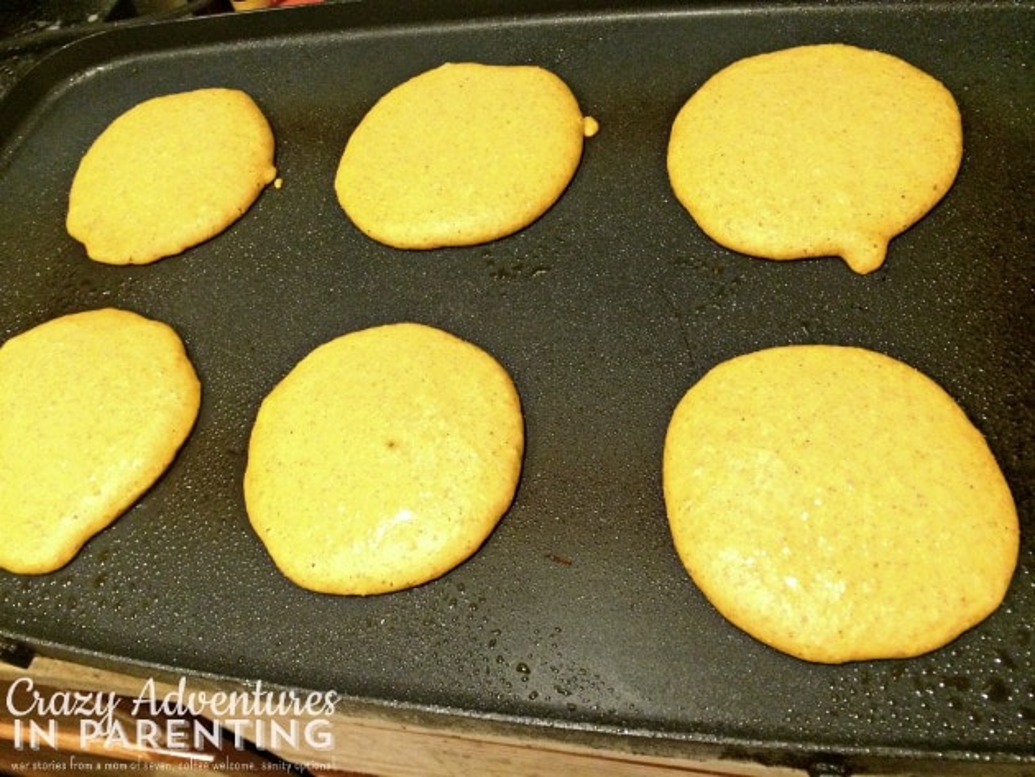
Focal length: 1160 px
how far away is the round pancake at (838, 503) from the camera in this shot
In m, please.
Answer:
Roughly 0.356 m from the viewpoint.
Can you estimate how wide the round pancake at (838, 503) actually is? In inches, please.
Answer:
Looks like 4.5 in.
